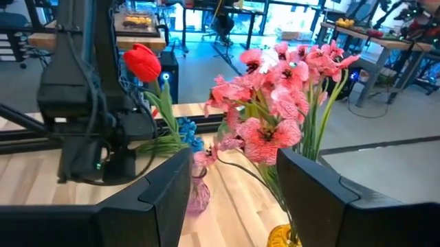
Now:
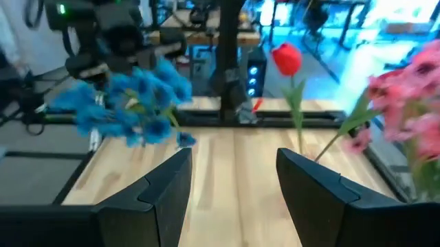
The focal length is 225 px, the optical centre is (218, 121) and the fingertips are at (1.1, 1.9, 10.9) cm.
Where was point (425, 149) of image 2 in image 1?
[251, 156]
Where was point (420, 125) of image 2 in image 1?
[246, 130]
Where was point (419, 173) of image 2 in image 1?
[267, 176]
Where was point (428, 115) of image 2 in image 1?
[253, 119]
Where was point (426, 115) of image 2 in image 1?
[251, 119]
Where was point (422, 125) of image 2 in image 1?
[247, 130]
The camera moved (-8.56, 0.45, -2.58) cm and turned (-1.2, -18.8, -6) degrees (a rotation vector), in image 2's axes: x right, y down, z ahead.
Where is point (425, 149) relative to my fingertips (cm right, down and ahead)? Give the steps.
In image 1: (251, 156)
Lens distortion: small
Corrected for the turn = (251, 156) rotated by (1.2, 18.8, 6) degrees = (329, 162)
Parallax in x = 329 - 425 = -96 px
Pixels from centre = 329 - 218 = 111 px
Depth = (focal length × move right - pixels from centre × move ahead) / parallax = (225 × (-8.56) - 111 × (-2.58)) / (-96) = (-1926 - (-286.38)) / (-96) = -1639.62 / (-96) = 17.1 cm
Right of the camera ≈ 16.0 cm
Down from the camera ≈ 2.2 cm
Offset = (right, down, depth) - fingertips = (16.0, 2.2, 17.1) - (1.1, 1.9, 10.9) = (14.9, 0.3, 6.2) cm
Is that point where the fingertips would close? no
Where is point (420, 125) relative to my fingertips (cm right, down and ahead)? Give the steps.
In image 1: (246, 130)
Lens distortion: small
Corrected for the turn = (246, 130) rotated by (1.2, 18.8, 6) degrees = (326, 133)
Parallax in x = 326 - 420 = -94 px
Pixels from centre = 326 - 218 = 108 px
Depth = (focal length × move right - pixels from centre × move ahead) / parallax = (225 × (-8.56) - 108 × (-2.58)) / (-94) = (-1926 - (-278.64)) / (-94) = -1647.36 / (-94) = 17.5 cm
Right of the camera ≈ 15.9 cm
Down from the camera ≈ 0.4 cm
Offset = (right, down, depth) - fingertips = (15.9, 0.4, 17.5) - (1.1, 1.9, 10.9) = (14.8, -1.5, 6.6) cm
Is that point where the fingertips would close? no
